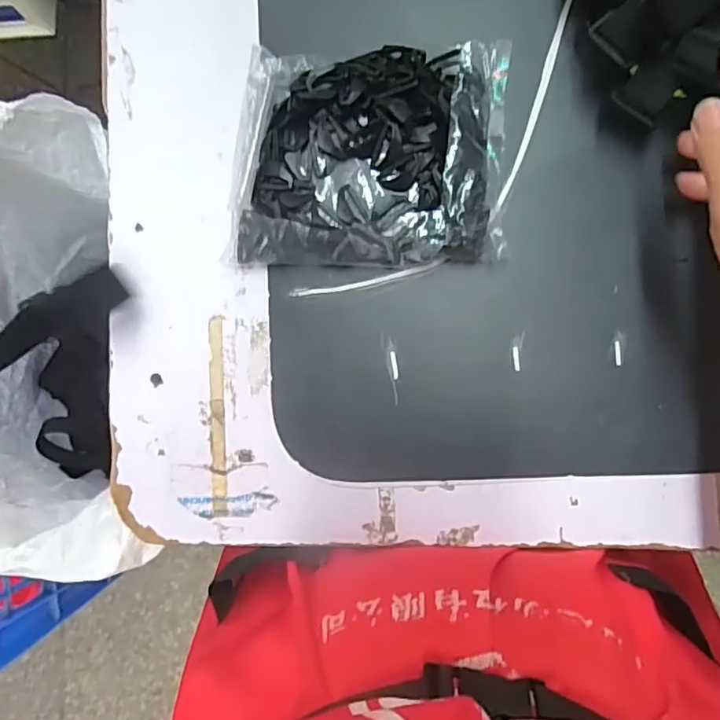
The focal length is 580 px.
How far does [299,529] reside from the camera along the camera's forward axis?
0.39 metres

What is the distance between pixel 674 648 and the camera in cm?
32.8

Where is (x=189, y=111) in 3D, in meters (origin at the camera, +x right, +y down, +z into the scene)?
(-0.117, -0.171, 0.402)

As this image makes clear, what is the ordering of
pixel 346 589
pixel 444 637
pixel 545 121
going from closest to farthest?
1. pixel 444 637
2. pixel 346 589
3. pixel 545 121

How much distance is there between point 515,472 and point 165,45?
37.4 centimetres

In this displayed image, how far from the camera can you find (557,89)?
1.243 ft

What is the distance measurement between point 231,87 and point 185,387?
20.7cm

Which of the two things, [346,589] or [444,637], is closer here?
[444,637]

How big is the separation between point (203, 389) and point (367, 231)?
0.15m

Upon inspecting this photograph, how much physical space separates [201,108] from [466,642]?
14.58 inches

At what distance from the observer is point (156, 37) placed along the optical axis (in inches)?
15.99

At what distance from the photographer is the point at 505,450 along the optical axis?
1.235ft

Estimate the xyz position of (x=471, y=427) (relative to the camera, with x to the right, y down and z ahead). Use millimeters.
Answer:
(72, 44, 380)

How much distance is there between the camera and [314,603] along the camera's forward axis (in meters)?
0.34

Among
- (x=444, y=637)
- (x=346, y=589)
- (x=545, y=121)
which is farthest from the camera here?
(x=545, y=121)

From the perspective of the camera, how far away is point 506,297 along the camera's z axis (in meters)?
0.38

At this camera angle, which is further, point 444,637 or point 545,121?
point 545,121

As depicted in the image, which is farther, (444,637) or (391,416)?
(391,416)

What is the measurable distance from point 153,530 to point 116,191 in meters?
0.23

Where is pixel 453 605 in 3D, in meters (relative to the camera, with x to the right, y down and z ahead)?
(0.050, 0.130, 0.308)

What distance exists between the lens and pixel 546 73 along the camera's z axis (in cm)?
38.2

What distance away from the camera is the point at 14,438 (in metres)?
0.65

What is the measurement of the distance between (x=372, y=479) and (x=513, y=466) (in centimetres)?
9.2
